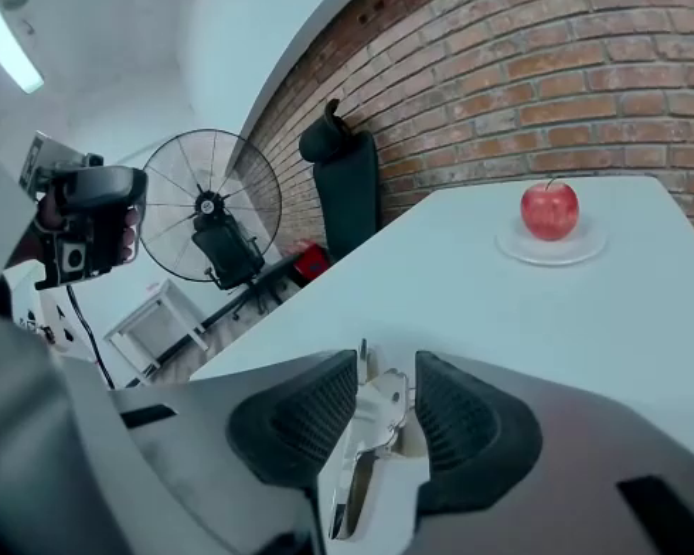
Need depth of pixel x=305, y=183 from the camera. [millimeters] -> Its depth is about 1280 millimetres.
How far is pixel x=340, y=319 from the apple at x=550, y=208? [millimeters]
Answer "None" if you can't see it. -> About 321 millimetres, straight-line.
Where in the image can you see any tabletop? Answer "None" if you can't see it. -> x=526, y=319
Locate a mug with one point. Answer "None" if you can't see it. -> None
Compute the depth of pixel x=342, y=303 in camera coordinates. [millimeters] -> I'd say 343 millimetres.
